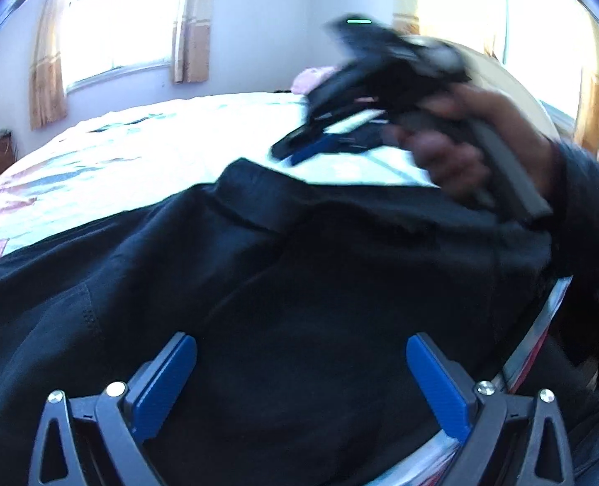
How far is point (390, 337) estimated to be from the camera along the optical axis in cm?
12.5

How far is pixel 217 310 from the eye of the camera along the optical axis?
0.117 m

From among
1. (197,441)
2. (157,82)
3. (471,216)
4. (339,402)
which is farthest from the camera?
(157,82)

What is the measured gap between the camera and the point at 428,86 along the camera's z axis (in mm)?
122

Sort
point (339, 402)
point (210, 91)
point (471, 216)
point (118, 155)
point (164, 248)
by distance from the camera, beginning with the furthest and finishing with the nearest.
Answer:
point (210, 91)
point (118, 155)
point (471, 216)
point (164, 248)
point (339, 402)

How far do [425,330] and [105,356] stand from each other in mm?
169

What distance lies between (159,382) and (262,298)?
69 mm

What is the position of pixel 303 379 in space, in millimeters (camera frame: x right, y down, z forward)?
(2, 61, 102)

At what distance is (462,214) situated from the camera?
225 millimetres

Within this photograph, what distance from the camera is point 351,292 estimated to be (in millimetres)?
142

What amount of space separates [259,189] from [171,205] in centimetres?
6.1

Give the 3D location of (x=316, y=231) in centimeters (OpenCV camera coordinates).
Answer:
(1.1, -0.7, 16.2)

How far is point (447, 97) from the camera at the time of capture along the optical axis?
12.1 cm

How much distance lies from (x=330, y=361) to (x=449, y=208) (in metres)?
0.206

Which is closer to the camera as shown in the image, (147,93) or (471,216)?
(471,216)

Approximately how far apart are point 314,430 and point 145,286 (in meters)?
0.105

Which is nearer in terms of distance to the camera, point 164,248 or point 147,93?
point 164,248

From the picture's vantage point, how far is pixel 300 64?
6.630 feet

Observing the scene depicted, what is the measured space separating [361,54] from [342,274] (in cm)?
14.4

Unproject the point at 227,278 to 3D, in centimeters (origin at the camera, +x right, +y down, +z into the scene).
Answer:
(-3.9, 1.8, 13.1)

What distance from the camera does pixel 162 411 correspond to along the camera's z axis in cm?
6.3

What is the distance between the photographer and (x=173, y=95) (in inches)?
65.74

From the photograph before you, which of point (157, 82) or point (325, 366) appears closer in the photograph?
point (325, 366)
